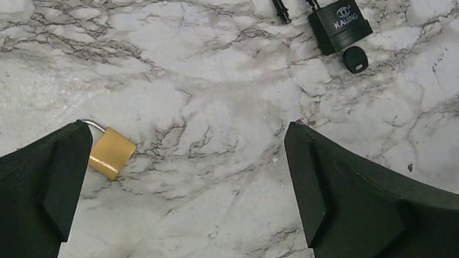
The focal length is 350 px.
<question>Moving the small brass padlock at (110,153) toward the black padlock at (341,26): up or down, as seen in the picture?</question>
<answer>up</answer>
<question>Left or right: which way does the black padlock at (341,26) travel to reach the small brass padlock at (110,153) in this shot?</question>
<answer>left</answer>
